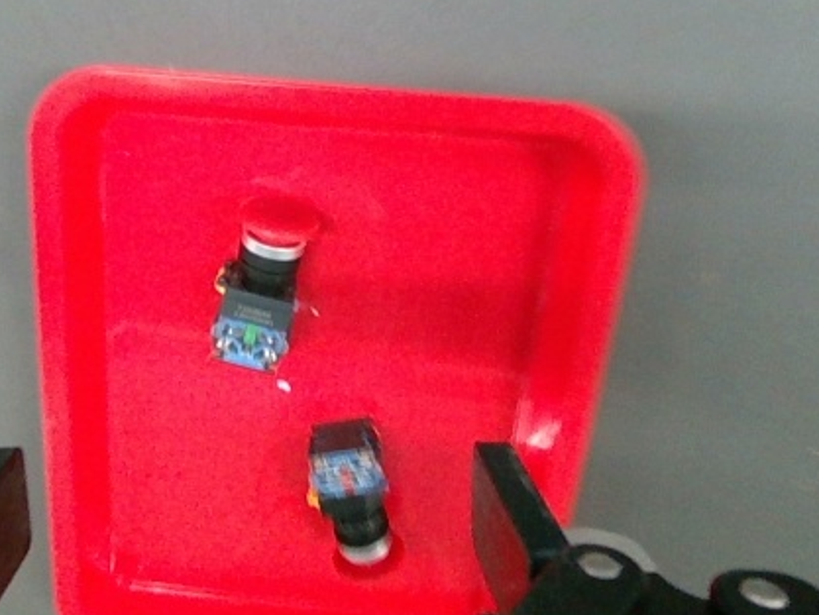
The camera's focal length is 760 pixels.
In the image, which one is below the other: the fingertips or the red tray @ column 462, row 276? the fingertips
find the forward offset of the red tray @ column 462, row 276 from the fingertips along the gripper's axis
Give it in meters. 0.205 meters
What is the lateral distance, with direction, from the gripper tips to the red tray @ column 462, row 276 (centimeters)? right: 8.8 centimeters
